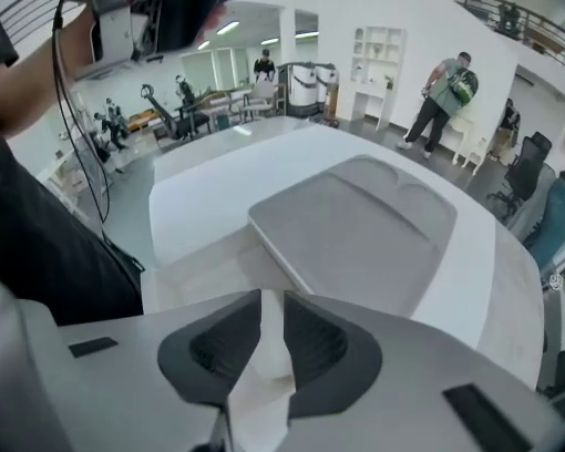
Prompt: depth from camera for the point at column 411, row 104
Response: 7 ft

Prompt: At what distance from the camera does the point at column 185, row 126 appear?
Response: 5 ft

Prompt: Quick one: depth of the point at column 329, row 119?
Response: 9 ft

Prompt: Tell me the distance between the camera and the point at column 366, row 81.
Response: 8 ft

Prompt: Which is further into the scene, the point at column 322, row 61 or the point at column 260, row 126?
Response: the point at column 322, row 61

Prompt: How far away does the point at column 304, row 92 sit from the point where this was shot?
Response: 8 ft

Prompt: Estimate how far the point at column 366, row 81 lies from the point at column 322, row 61 in the physical scene.
Response: 4 ft

Prompt: Distance, the point at column 260, row 126 to the point at column 329, row 119?
Response: 9 ft

